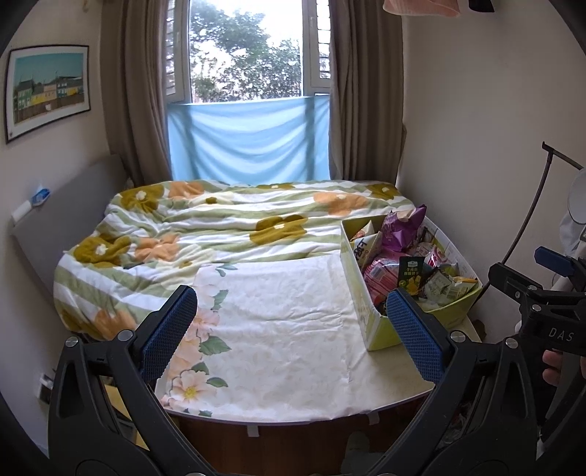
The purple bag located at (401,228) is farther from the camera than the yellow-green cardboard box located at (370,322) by 0.088 m.
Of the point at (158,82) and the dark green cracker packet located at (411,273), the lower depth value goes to the dark green cracker packet located at (411,273).
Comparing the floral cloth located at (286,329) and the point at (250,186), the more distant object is the point at (250,186).
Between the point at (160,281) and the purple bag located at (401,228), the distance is 0.866 m.
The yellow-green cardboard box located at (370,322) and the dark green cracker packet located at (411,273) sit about 0.120 m from each other.
